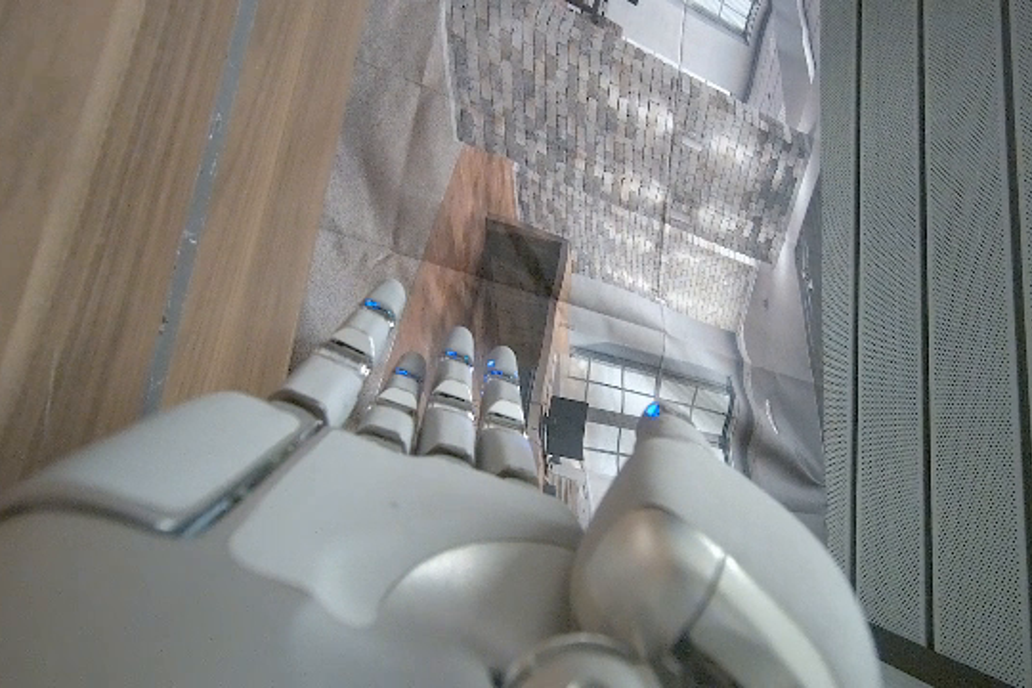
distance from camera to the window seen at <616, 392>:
24 inches
